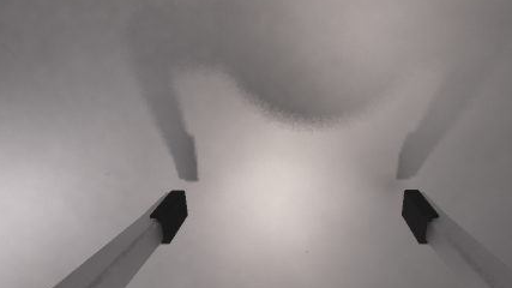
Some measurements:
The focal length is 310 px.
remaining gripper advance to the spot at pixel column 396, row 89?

The spot at pixel column 396, row 89 lies ahead of the gripper tips, along the gripper axis, by 1.8 centimetres.

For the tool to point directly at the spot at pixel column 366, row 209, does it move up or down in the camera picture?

In the wrist camera frame, the gripper points at the spot at pixel column 366, row 209 by going down.

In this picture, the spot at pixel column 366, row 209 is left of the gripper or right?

Measured against the claw, the spot at pixel column 366, row 209 lies right.

